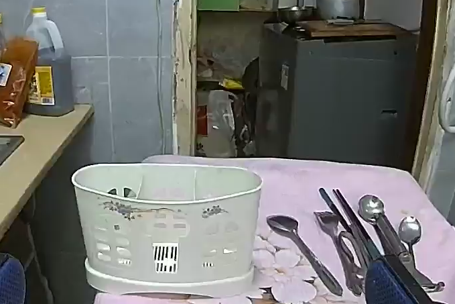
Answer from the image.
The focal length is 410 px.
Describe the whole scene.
A table with a pink floral cloth holds a pale perforated utensil caddy and, to its right, several loose utensils including metal spoons and a pair of dark sticks. On the left is a counter with a large yellow-capped bottle and an orange bag against a grey-blue tiled wall. Behind the table, a doorway opens onto a cluttered area with a large dark grey appliance or cabinet.

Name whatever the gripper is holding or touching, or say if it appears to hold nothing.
It doesn't appear to be holding anything.

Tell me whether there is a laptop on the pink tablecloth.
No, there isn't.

how wide the white caddy at (169, 230) is?
17.4cm

